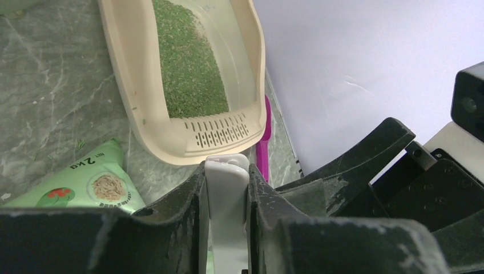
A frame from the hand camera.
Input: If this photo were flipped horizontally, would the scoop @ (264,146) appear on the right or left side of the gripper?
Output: Left
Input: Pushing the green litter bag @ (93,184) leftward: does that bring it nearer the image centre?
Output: No
